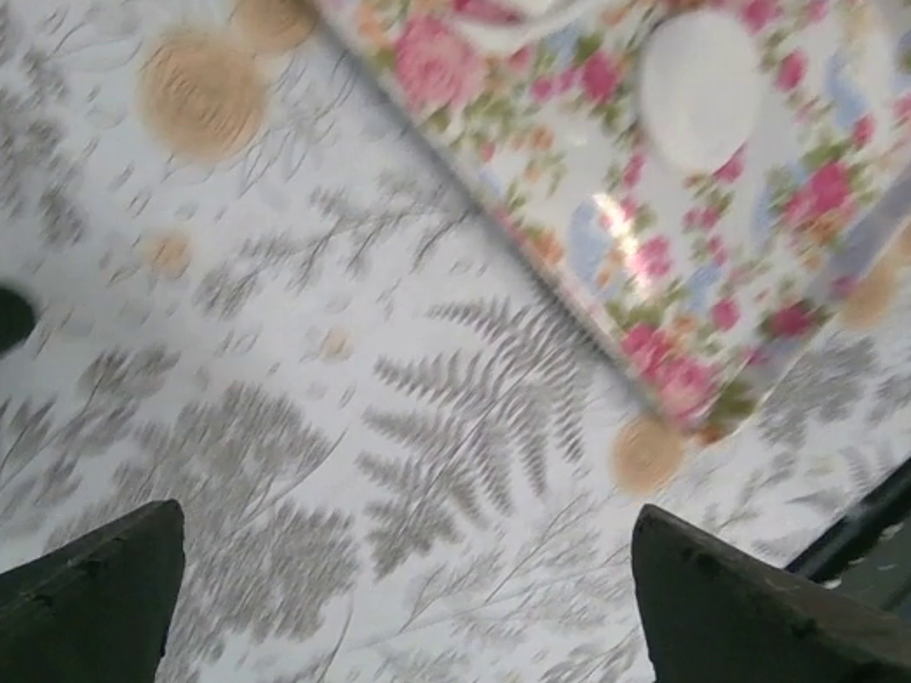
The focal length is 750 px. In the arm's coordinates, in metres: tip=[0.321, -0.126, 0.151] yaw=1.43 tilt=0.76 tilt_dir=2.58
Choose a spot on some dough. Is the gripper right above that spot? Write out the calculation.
Dough: pixel (699, 82)
Going straight down, the gripper lands at: (271, 408)
Offset right in the picture ≈ 0.175 m
Offset up in the picture ≈ 0.126 m
Picture right, in the arm's axes = (cos(yaw), sin(yaw)) = (cos(1.43), sin(1.43)) = (0.140, 0.990)
Picture up, in the arm's axes = (-sin(yaw), cos(yaw)) = (-0.990, 0.140)
Move = offset right × picture right + offset up × picture up = 0.175 × (0.140, 0.990) + 0.126 × (-0.990, 0.140) = (-0.100, 0.191) m
New position = tip + move = (0.321, -0.126) + (-0.100, 0.191) = (0.221, 0.065) m
Length of the move = √((-0.100)² + 0.191²) = 0.216 m
Lined up (within 0.02 m)? 0.216 ≥ 0.02, so no
